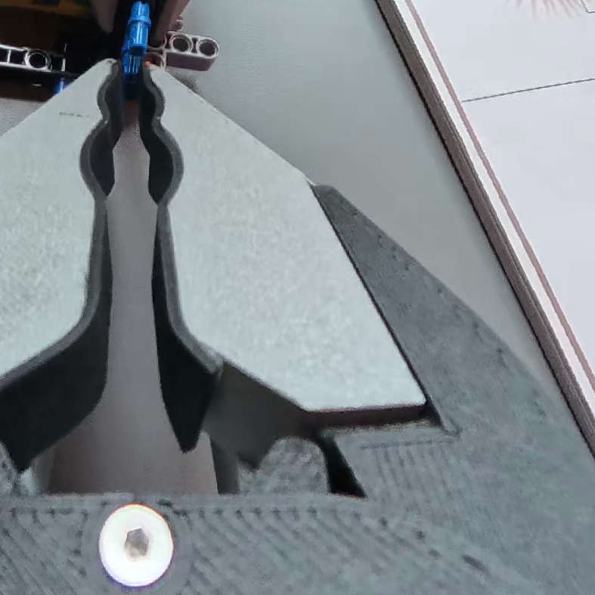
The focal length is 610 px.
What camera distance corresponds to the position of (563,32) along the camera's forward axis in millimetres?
232

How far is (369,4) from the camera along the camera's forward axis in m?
0.210

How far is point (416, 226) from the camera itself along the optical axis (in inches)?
7.83

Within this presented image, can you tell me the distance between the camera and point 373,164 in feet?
0.646

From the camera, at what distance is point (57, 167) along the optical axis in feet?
0.298

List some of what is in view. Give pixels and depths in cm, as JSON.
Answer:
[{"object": "blue pin", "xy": [136, 29], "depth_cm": 13.4}, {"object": "open instruction booklet", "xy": [585, 187], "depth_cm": 21.9}]
